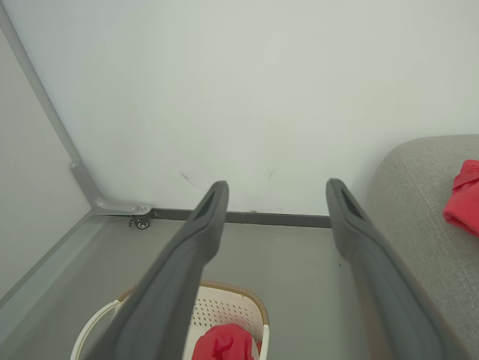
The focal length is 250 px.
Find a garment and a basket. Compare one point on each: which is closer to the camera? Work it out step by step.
Garment: at (225, 344), depth: about 44.5 cm
Basket: at (227, 304), depth: about 49.1 cm
Comparison: 44.5 < 49.1
Answer: garment
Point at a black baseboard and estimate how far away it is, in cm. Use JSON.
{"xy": [167, 214], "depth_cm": 84.4}
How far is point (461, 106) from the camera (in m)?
0.48
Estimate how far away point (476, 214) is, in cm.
23.6
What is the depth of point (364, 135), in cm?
56.2
